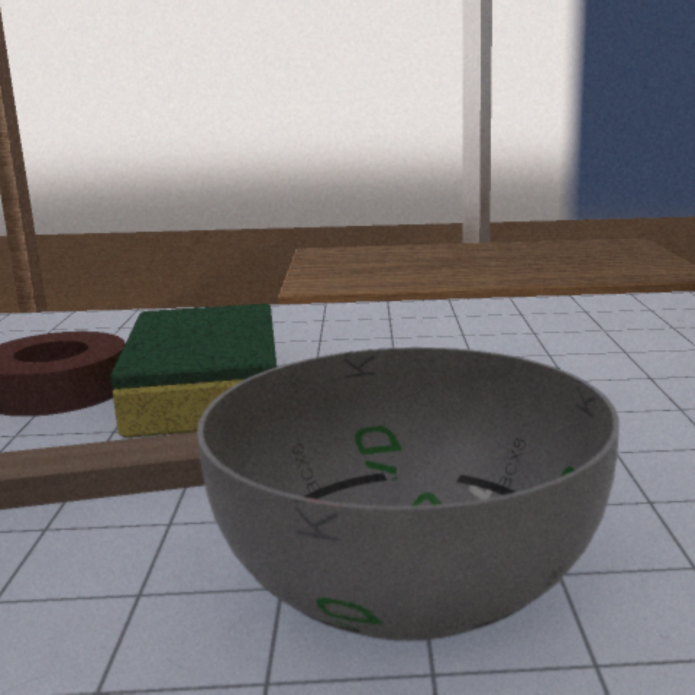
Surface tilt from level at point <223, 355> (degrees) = 0°
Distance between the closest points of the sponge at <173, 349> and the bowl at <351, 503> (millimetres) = 67 millimeters
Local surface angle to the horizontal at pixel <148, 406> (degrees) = 90°
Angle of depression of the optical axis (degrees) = 18°
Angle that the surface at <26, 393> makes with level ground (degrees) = 90°
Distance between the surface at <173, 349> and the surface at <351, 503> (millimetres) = 129 millimeters
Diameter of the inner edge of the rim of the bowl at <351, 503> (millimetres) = 108 millimeters
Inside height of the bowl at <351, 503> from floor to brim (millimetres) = 48 millimeters
